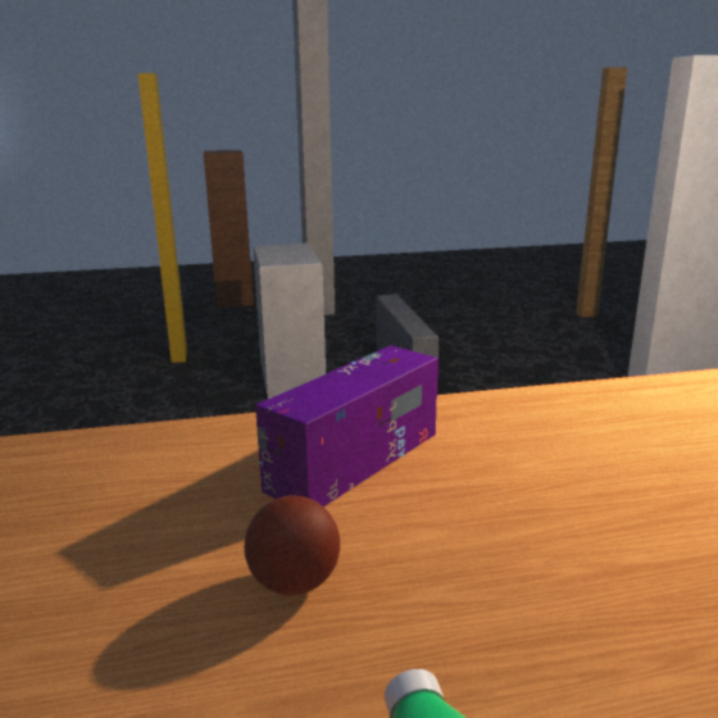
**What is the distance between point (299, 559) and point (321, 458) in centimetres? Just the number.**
12.7

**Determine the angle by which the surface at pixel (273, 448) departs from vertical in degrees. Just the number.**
0

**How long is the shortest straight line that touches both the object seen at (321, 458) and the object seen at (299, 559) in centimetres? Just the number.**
5.0

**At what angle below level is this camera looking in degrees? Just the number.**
21

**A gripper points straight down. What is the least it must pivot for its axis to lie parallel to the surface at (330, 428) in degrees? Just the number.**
0

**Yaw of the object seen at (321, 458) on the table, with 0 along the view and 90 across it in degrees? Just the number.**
40

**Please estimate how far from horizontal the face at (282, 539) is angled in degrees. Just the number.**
48

